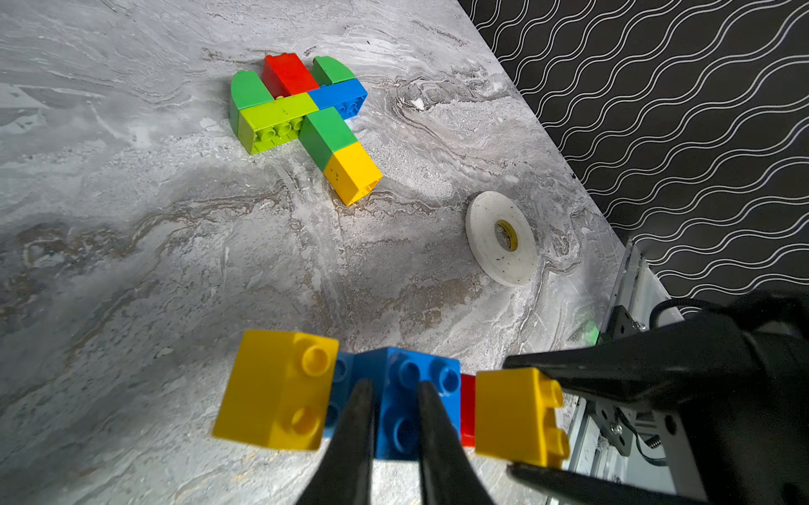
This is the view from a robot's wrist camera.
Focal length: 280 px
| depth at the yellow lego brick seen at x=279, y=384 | 4 in. |
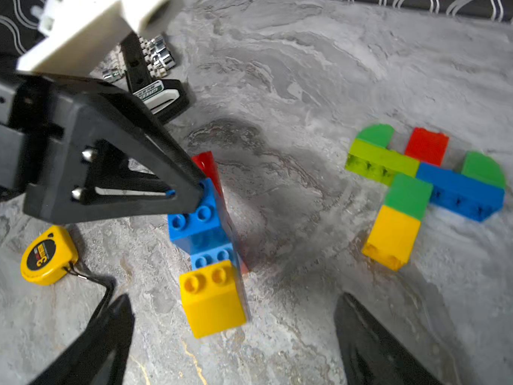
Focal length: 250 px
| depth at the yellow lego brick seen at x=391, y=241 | 9 in. |
